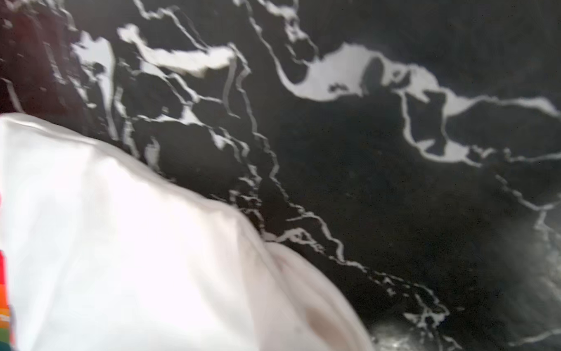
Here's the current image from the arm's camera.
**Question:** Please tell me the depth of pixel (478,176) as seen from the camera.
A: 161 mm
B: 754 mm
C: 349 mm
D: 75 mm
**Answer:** D

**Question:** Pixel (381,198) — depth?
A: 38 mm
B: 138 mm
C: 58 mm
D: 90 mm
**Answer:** D

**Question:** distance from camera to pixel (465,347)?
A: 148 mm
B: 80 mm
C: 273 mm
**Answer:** B

